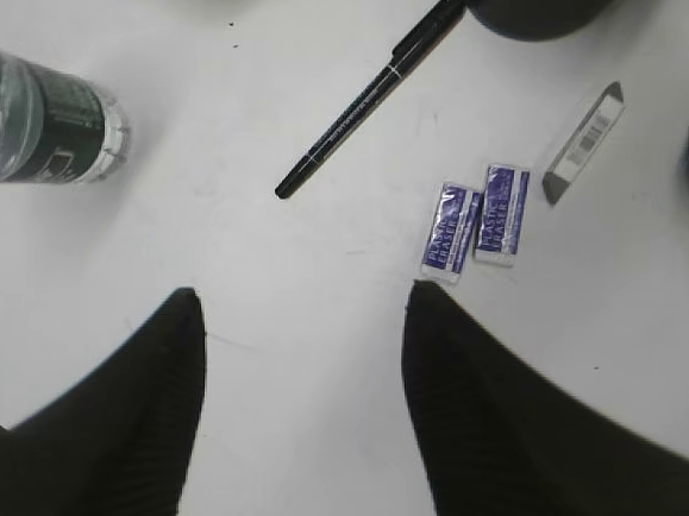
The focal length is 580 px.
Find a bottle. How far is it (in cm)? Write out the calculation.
Position in the image: (11, 118)
Endpoints: (26, 181), (29, 63)
Apparent span = sqrt((29 - 26)**2 + (181 - 63)**2) = 118 px
Physical span ~ 5.3 cm
Depth = focal length * physical span / apparent span = 580 * 5.3 / 118 = 26.1 cm
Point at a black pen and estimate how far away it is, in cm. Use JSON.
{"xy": [433, 27], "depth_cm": 31.1}
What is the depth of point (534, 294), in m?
0.302
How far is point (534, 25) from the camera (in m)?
0.275
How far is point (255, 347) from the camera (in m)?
0.327
